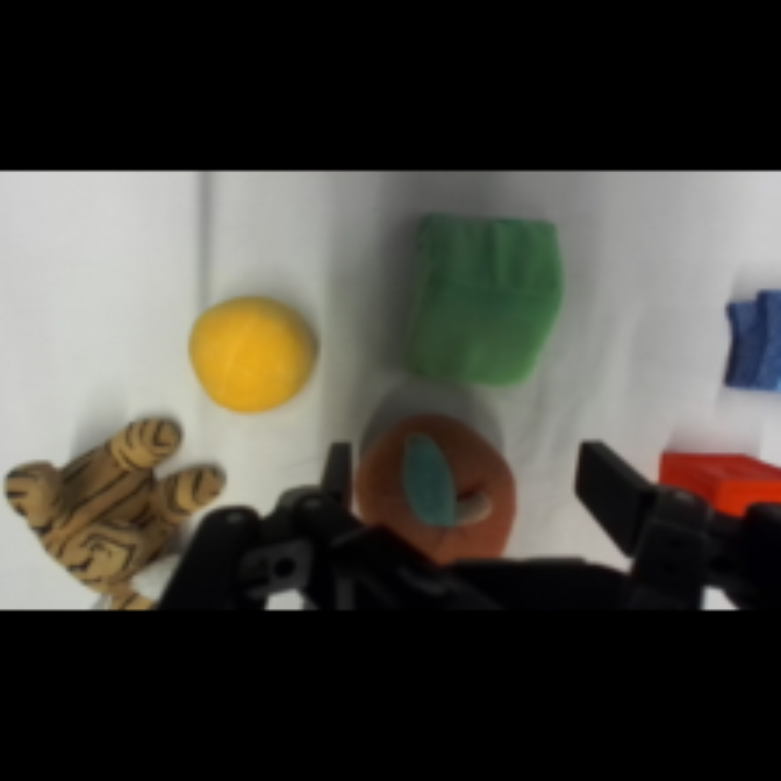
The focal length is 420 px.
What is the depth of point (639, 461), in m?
0.282
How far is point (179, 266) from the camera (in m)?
0.265
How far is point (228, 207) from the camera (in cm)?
26.0
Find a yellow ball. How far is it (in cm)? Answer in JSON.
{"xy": [252, 353], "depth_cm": 21.6}
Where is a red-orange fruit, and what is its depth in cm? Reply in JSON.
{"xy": [434, 489], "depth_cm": 20.9}
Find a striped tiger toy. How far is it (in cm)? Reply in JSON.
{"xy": [109, 503], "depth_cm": 25.0}
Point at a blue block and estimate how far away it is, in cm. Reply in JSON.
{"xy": [754, 339], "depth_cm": 25.5}
